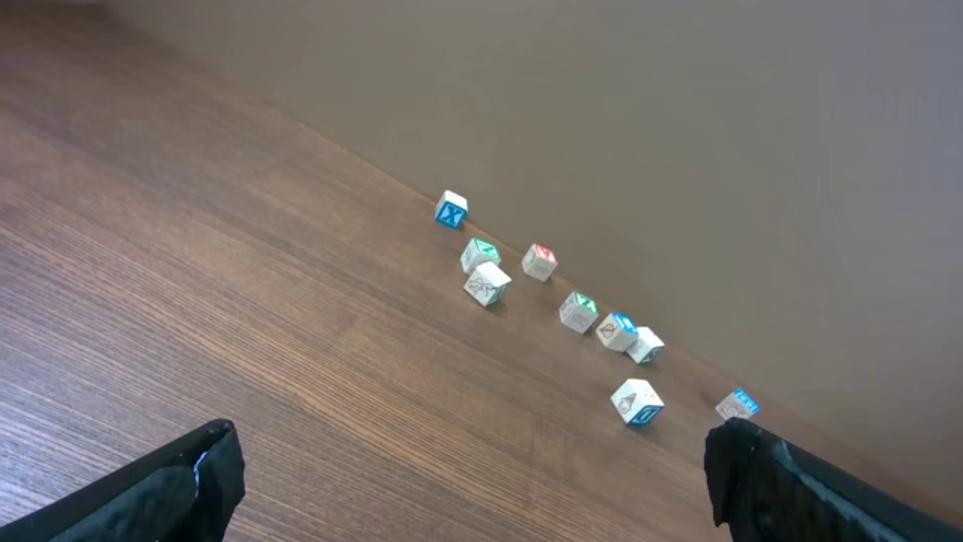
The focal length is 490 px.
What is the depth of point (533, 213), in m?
0.619
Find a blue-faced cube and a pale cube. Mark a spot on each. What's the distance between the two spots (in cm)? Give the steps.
Blue-faced cube: at (637, 401), depth ≈ 44.6 cm
Pale cube: at (486, 285), depth ≈ 47.6 cm
Gap in the image plane ≈ 17.3 cm
Depth gap = 47.6 - 44.6 = 3.0 cm
Distance = √(gap in the image plane² + depth gap²) = √(17.3² + 3.0²) = 17.6 cm
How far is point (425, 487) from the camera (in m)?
0.289
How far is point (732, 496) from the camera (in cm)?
9.0
